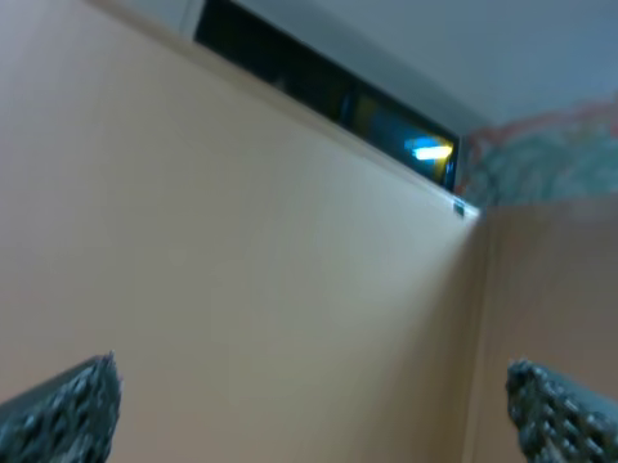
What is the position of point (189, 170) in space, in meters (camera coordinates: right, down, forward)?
(-0.176, -0.090, 0.623)

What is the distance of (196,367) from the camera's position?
0.597 metres

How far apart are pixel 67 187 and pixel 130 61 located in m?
0.201

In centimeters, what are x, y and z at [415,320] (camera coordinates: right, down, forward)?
(22.4, 18.9, 87.3)

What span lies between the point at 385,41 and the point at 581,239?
582 millimetres

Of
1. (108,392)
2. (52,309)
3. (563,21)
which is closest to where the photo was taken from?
(108,392)

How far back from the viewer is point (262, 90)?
0.710 meters

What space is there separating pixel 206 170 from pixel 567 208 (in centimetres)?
78.9

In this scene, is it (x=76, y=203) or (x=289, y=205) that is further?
(x=289, y=205)

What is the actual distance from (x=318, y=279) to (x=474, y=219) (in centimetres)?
51.2

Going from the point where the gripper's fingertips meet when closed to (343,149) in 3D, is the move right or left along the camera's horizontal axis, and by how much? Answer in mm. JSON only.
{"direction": "right", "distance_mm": 64}

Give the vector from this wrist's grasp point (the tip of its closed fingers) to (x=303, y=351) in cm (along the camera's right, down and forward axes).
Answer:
(-1.2, 16.9, 61.0)

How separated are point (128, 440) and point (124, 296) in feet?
0.597

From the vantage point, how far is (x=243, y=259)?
2.162 feet

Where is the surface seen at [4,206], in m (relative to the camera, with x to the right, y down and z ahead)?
(-0.351, -0.029, 0.489)

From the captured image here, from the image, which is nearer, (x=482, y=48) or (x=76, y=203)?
(x=76, y=203)

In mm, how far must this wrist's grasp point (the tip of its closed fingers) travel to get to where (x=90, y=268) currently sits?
519

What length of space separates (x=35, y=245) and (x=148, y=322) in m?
0.165

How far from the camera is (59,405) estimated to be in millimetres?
75

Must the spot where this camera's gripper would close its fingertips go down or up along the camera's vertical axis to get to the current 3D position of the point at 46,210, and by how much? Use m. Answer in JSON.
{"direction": "up", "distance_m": 0.060}

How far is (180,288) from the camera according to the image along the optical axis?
0.597 meters

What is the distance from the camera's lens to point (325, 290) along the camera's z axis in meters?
0.743

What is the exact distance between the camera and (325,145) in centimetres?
77.7

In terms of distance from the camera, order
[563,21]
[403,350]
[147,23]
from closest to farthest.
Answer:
1. [147,23]
2. [563,21]
3. [403,350]

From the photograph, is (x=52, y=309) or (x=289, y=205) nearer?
(x=52, y=309)

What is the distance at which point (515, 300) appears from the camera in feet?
3.060

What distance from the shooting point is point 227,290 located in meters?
0.638
